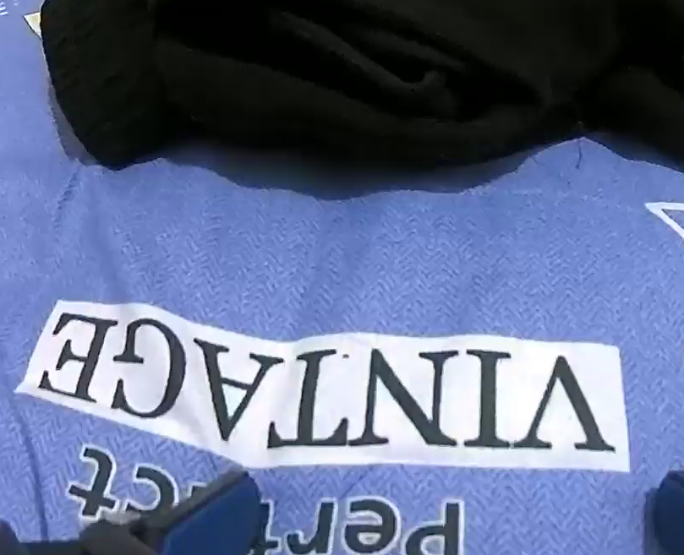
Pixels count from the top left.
The spot at [167, 57] appears at a camera distance of 19 cm.
The spot at [621, 511] sits 12 cm from the camera.
Between the spot at [77, 44] and the spot at [532, 345], the object deeper in the scene is the spot at [77, 44].
The depth of the spot at [434, 113] is 18 cm.
distance from the spot at [77, 44] to the spot at [532, 345] is roughly 18 cm
Of the two, the spot at [385, 23] and the spot at [73, 40], the farther is the spot at [73, 40].
